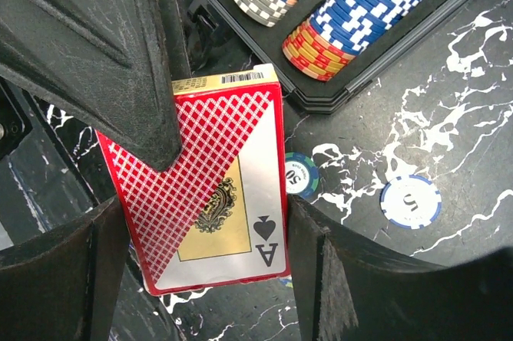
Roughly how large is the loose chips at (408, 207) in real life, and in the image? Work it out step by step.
Real size ≈ 4.0 cm
Endpoints: (403, 227), (417, 175)
Size in the image = √((417 - 403)² + (227 - 175)²) = 54 px
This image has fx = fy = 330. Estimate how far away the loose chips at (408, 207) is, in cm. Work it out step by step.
Distance = focal length · real size / size in the image = 330 · 4.0 / 54 = 24.4 cm
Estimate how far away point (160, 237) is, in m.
0.132
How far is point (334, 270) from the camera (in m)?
0.077
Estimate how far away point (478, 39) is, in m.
0.225
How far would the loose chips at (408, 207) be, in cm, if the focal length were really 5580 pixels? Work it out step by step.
Distance = focal length · real size / size in the image = 5580 · 4.0 / 54 = 413.3 cm
